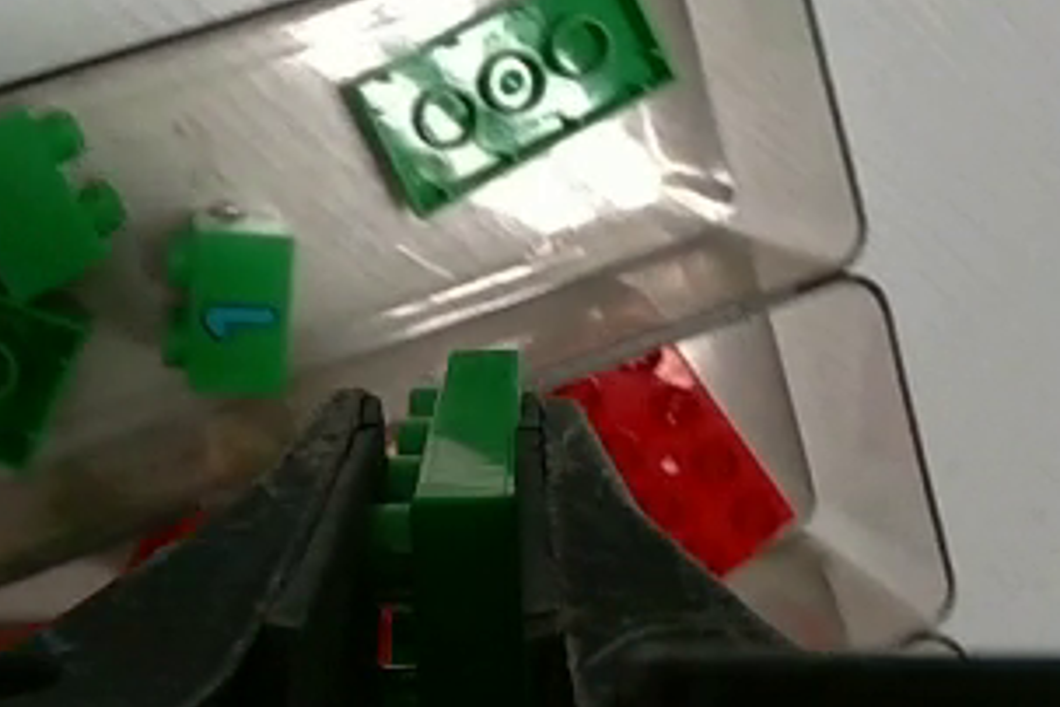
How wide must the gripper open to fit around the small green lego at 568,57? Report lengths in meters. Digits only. 0.031
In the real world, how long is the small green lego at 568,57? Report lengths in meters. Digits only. 0.065
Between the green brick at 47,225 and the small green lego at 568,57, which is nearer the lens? green brick
